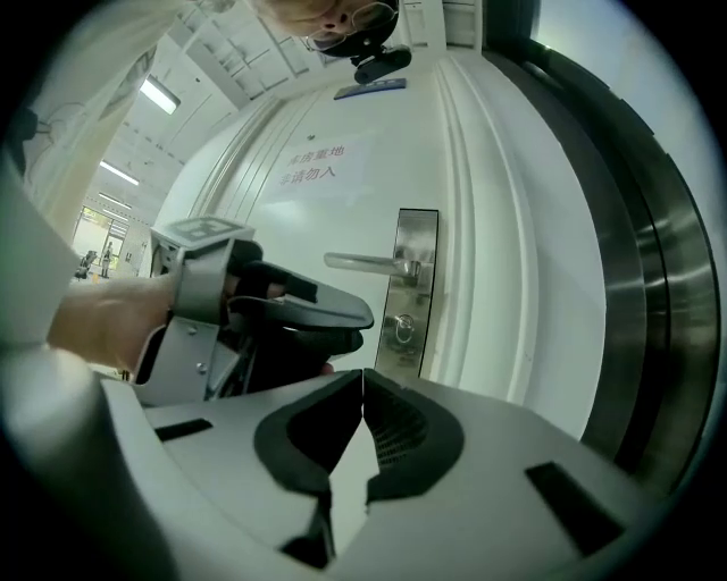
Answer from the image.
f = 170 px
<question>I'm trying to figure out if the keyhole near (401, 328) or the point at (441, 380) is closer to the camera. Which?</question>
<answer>point at (441, 380)</answer>
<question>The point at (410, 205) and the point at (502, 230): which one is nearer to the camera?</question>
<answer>point at (502, 230)</answer>
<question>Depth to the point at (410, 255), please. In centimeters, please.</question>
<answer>26.8</answer>
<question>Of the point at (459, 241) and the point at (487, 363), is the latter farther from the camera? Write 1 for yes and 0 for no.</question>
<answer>0</answer>
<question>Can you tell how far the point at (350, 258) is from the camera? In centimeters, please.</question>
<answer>22.9</answer>
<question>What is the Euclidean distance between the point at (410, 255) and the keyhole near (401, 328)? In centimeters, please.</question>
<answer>11.5</answer>
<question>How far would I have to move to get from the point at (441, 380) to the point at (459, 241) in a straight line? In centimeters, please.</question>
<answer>19.3</answer>
